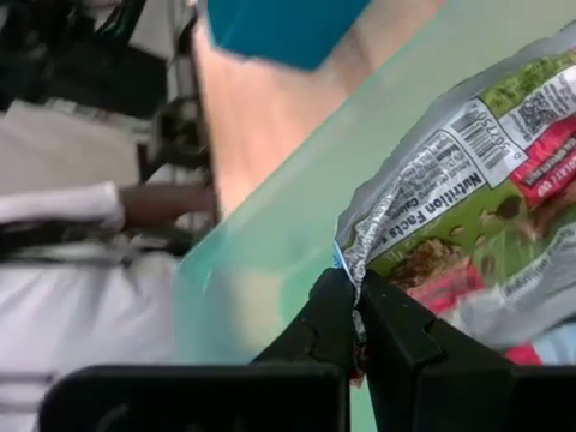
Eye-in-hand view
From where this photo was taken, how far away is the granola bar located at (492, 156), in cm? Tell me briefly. 9.6cm from the camera.
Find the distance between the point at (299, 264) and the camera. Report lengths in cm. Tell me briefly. 25.5cm.
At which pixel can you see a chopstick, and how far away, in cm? I don't see a chopstick.
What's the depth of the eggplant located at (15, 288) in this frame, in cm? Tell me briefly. This image doesn't seem to have an eggplant in it.
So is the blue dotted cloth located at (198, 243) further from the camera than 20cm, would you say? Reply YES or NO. I can't find the blue dotted cloth in this picture.
